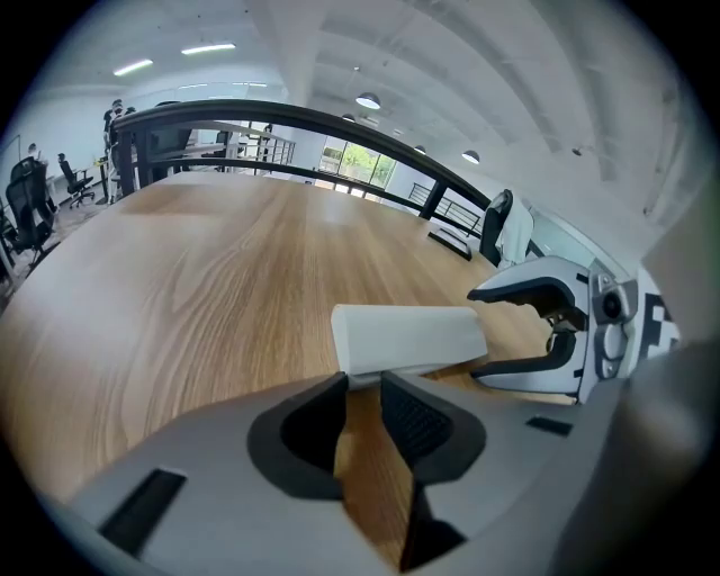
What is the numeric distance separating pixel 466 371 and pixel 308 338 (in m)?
0.166

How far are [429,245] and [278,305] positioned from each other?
412mm

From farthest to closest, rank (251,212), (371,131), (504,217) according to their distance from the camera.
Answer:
(504,217) → (371,131) → (251,212)

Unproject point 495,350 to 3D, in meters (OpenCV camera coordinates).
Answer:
(0.193, 0.088, 0.193)

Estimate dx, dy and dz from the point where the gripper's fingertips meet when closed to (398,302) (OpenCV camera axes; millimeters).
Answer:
(42, -36, 97)

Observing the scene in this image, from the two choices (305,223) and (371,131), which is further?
(371,131)

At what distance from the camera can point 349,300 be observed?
0.595ft

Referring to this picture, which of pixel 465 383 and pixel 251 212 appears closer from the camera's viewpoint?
pixel 465 383

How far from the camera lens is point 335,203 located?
17.79 inches

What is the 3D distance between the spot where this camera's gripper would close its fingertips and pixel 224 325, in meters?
0.117

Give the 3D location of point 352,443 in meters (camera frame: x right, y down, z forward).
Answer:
(-0.004, 0.100, 0.086)

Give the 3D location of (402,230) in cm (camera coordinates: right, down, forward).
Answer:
(12.3, -16.4, 45.6)

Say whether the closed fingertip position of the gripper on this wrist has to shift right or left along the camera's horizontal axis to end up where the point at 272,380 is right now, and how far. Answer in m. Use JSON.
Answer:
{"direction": "left", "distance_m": 0.066}

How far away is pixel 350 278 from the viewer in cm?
21.2

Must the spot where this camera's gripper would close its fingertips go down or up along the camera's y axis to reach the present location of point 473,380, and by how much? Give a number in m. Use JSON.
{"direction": "down", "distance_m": 0.045}

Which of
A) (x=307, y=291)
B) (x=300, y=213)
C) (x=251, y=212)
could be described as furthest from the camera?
(x=300, y=213)

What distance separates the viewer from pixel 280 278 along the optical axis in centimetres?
17.2

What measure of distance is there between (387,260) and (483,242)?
721 mm

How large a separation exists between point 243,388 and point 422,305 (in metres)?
0.210

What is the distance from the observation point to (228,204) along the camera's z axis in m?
0.261

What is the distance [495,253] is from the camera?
28.30 inches

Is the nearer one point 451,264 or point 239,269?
point 239,269

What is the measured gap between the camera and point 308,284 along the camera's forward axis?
7.08 inches

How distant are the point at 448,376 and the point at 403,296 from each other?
11.0cm

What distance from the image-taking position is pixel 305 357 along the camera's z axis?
4.74 inches

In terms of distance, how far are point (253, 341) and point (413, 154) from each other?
33.37 inches

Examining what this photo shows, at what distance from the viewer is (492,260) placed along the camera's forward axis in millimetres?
729
